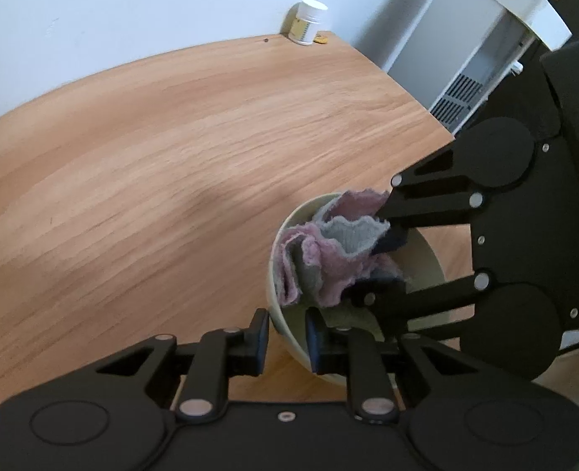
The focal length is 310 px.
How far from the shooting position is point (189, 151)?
25.5 cm

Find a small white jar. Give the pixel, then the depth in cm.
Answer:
(308, 22), 37.3 cm

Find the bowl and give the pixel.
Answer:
[288, 330]

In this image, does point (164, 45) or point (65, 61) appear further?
point (164, 45)

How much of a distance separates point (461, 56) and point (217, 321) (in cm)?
55.8

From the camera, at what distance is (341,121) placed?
1.127 ft

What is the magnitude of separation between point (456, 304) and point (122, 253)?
0.205 metres

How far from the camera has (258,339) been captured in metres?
0.102

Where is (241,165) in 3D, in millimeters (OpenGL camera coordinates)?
(-41, 60, -265)

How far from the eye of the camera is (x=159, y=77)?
28.8 centimetres

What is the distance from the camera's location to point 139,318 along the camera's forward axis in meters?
0.181

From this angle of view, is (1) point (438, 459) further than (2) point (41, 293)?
No

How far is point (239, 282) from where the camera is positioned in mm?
216

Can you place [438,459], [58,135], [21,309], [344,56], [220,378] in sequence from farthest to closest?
[344,56] → [58,135] → [21,309] → [220,378] → [438,459]

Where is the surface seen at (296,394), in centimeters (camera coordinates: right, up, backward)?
(0.5, -10.6, -19.0)

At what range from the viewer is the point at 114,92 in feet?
0.855

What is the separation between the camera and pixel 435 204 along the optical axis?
148mm

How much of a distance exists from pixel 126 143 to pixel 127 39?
14.1 centimetres

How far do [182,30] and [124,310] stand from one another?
0.319m
